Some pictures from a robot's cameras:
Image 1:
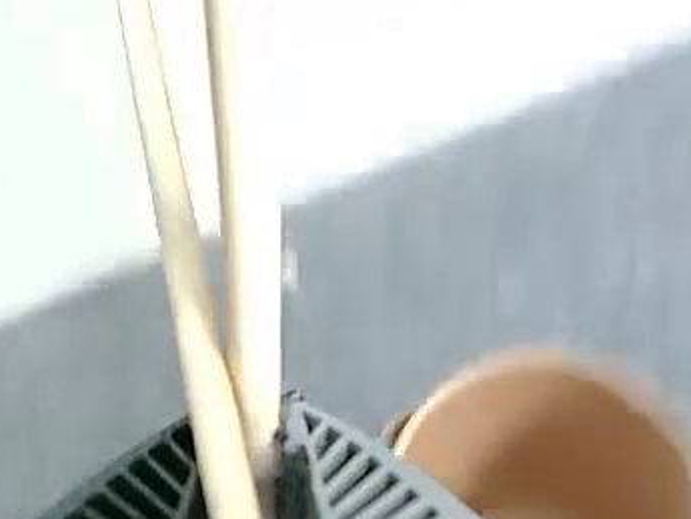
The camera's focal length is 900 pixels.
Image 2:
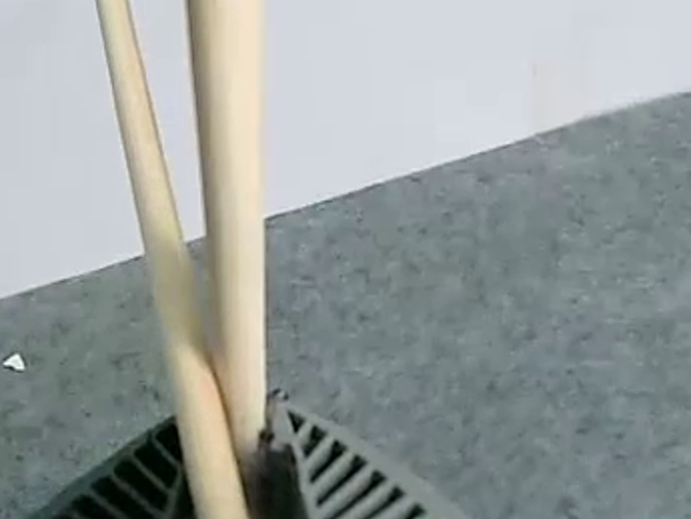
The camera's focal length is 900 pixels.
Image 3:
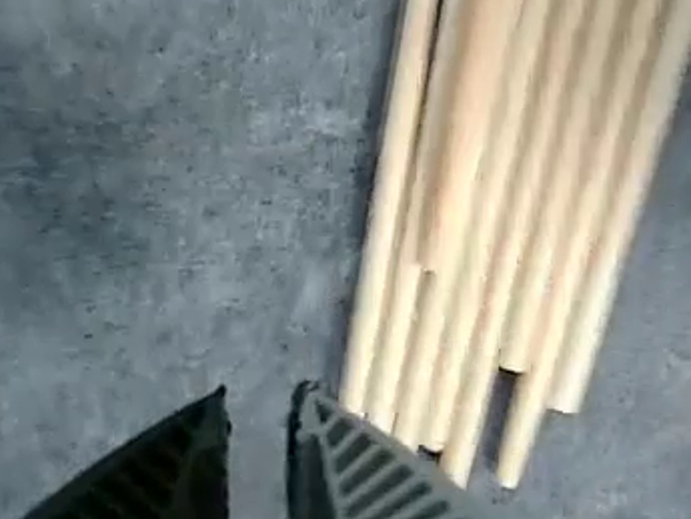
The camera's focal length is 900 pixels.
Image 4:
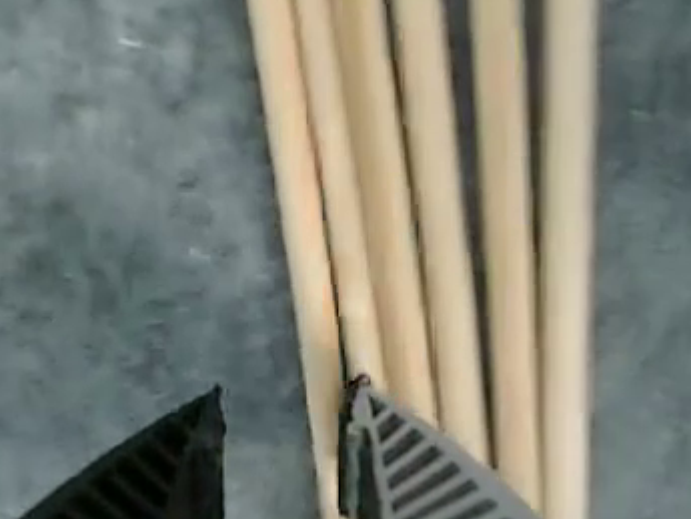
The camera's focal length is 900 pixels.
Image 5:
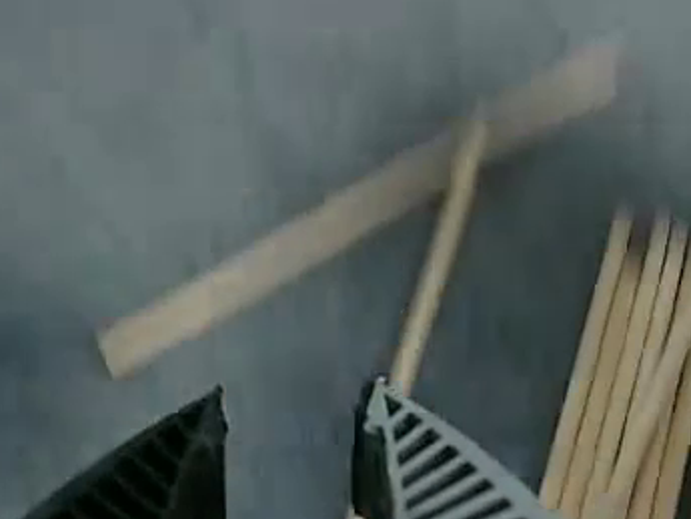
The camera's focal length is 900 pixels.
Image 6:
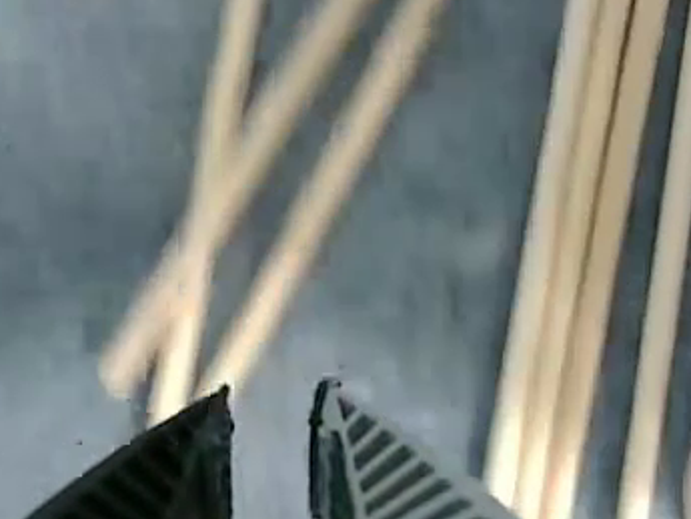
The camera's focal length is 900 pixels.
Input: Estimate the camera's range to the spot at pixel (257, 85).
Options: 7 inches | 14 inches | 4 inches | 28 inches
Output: 7 inches
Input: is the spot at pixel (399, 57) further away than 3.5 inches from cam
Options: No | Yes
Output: Yes
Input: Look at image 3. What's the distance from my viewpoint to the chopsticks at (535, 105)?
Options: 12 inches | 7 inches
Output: 7 inches
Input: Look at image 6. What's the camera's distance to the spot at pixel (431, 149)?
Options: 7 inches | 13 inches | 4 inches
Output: 7 inches
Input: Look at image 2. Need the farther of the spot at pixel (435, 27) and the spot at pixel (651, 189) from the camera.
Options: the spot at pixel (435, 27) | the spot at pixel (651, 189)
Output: the spot at pixel (651, 189)
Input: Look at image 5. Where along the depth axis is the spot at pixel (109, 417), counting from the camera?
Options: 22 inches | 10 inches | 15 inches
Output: 10 inches
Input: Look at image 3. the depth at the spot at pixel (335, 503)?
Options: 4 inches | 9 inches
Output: 4 inches
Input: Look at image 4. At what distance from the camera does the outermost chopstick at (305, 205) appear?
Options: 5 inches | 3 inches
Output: 5 inches
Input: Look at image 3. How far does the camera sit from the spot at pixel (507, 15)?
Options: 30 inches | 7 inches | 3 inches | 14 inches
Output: 7 inches
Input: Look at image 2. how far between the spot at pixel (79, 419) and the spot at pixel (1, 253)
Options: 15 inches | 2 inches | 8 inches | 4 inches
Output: 4 inches
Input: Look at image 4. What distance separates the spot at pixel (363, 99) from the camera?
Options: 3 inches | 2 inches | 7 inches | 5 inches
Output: 5 inches
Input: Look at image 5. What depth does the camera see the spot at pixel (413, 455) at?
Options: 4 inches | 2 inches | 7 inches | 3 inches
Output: 4 inches
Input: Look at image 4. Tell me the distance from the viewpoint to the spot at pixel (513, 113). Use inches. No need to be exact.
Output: 5 inches.
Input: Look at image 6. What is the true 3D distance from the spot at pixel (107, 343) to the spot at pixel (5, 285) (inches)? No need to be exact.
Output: 1 inch.
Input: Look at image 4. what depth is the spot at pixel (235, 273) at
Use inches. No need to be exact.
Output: 5 inches.
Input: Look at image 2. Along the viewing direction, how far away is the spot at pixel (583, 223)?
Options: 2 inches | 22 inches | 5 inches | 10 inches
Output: 22 inches
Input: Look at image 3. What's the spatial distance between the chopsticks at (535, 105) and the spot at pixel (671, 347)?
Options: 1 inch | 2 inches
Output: 2 inches
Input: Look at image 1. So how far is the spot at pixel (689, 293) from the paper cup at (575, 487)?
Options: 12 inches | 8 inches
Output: 8 inches
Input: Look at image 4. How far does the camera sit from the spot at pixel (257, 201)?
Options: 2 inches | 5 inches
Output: 5 inches
